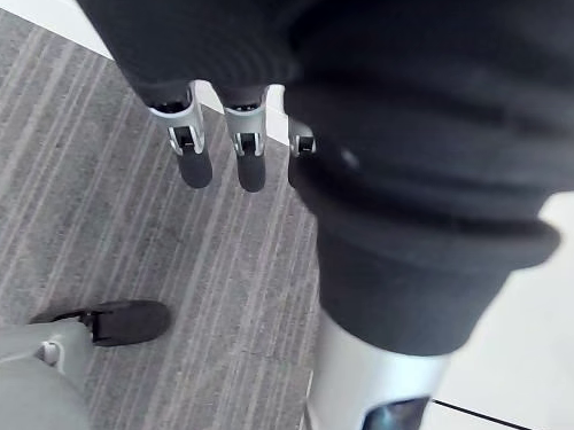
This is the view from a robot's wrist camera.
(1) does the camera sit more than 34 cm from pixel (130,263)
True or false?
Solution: true
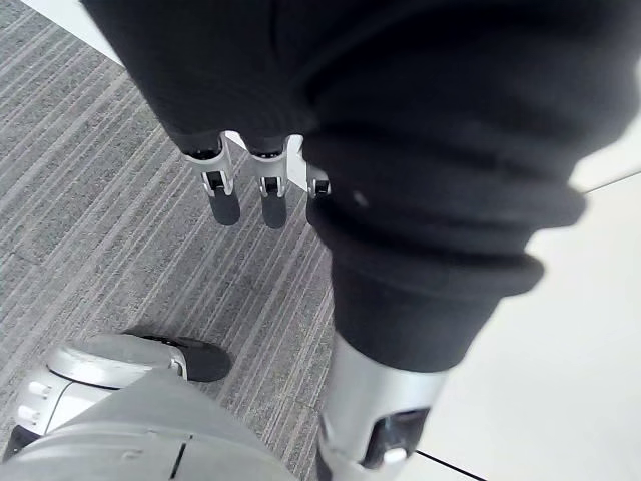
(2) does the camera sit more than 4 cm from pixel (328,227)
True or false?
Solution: true
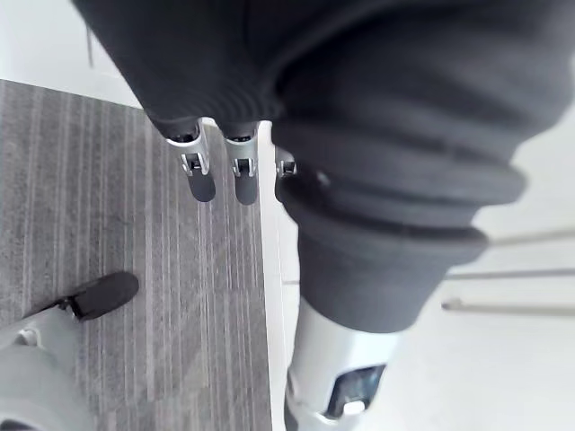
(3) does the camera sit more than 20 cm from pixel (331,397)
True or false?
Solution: false
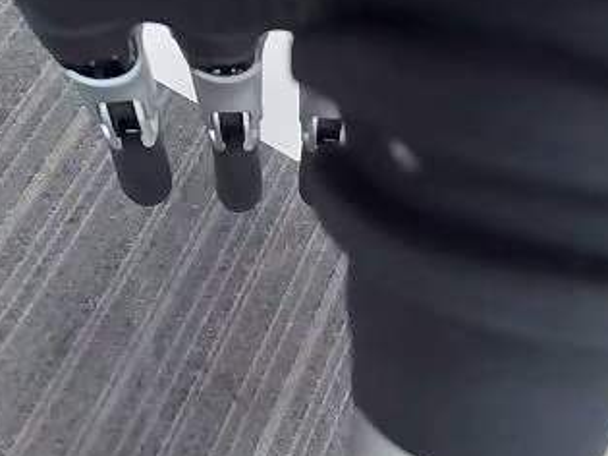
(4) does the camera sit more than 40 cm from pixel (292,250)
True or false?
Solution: true
